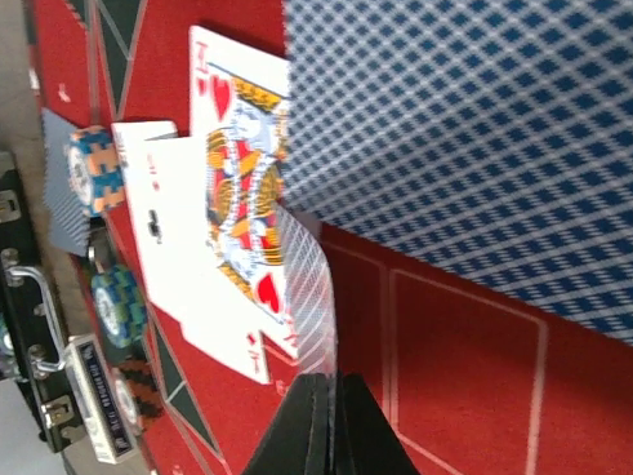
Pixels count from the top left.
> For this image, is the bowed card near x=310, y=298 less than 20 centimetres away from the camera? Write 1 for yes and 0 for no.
1
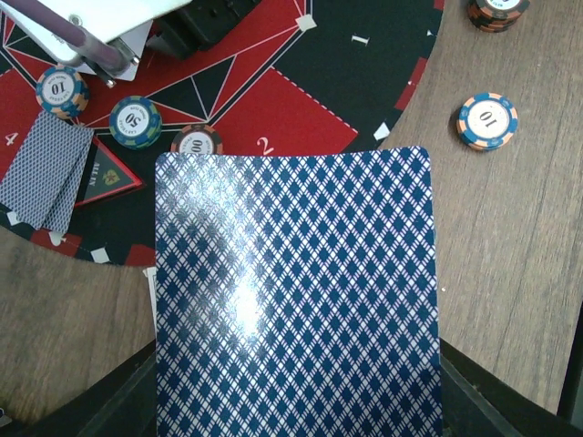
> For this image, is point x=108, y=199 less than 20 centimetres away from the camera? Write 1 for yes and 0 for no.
0
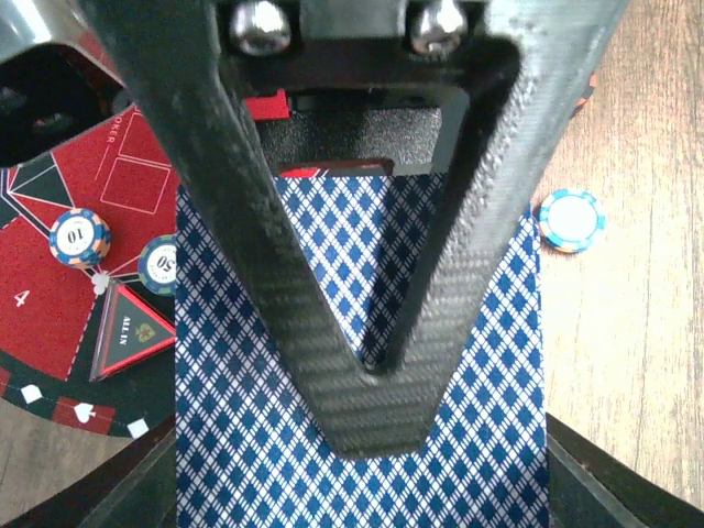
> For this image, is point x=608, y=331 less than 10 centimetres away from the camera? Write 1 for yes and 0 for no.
0
